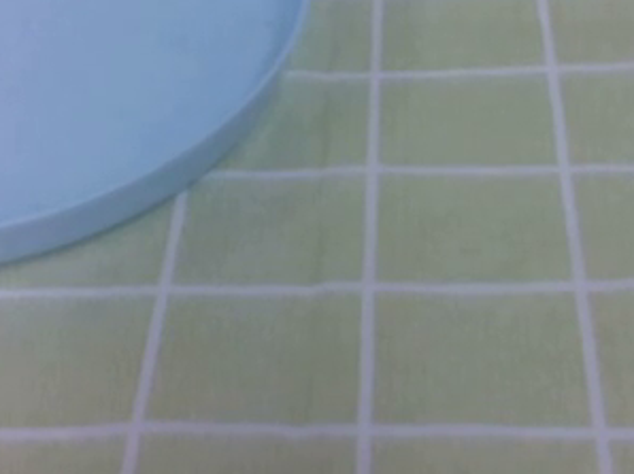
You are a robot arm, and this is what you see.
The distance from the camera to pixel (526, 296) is 316 mm.
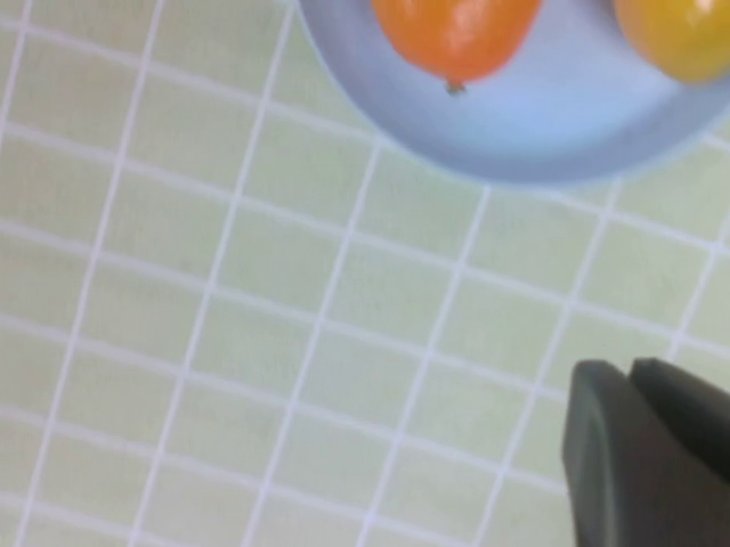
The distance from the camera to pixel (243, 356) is 303 mm.
